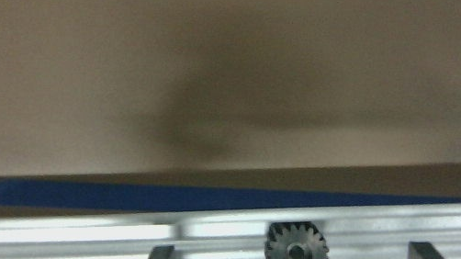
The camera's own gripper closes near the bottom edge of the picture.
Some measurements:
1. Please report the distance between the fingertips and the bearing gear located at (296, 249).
1.7 cm
